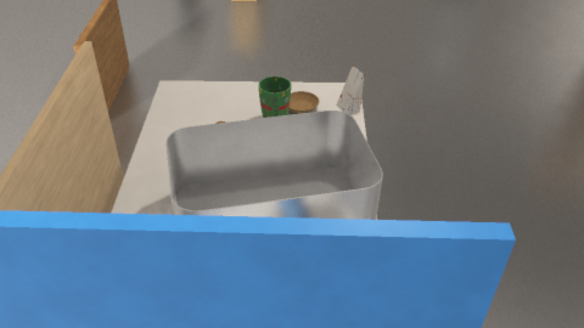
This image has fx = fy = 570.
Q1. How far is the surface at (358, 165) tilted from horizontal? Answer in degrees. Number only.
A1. 90

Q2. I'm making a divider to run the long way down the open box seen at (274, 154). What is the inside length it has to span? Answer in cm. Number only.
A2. 38

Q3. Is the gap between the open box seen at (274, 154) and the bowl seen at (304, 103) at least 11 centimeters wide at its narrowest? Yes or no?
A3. yes

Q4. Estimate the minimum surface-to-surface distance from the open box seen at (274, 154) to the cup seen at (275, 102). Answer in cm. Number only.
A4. 16

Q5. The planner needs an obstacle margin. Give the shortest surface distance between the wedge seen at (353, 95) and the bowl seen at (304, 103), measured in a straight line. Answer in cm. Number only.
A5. 5

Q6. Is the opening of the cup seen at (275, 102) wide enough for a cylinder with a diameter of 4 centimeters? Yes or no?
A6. yes

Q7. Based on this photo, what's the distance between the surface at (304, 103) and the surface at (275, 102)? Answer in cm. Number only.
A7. 15

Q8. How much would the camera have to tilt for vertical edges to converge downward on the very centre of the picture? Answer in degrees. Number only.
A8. 52

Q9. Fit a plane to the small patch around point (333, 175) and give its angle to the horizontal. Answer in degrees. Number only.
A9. 1

